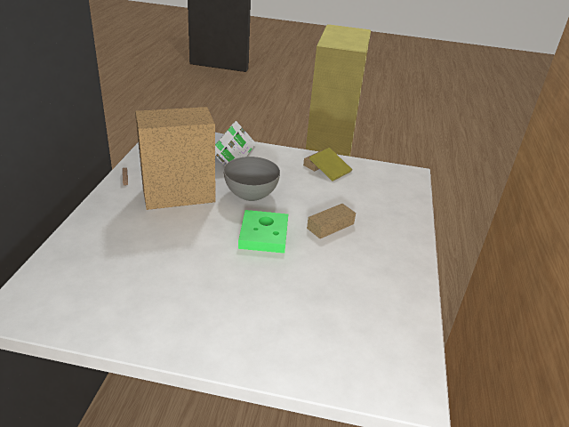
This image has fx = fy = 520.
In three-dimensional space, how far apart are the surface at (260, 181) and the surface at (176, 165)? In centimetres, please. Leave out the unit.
20.2
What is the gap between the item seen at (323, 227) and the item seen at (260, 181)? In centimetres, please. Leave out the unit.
10.2
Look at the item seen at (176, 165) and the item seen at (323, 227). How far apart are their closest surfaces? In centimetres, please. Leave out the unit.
19.9
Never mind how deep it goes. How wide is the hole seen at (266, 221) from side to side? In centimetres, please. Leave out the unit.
2.9
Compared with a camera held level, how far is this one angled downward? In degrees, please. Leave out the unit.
35
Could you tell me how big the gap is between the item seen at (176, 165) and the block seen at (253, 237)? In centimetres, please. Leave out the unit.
8.0
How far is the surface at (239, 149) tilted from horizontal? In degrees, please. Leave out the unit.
43
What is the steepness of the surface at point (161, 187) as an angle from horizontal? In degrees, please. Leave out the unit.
90
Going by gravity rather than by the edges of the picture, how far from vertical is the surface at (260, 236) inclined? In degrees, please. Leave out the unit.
90
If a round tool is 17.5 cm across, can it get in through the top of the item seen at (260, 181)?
nope
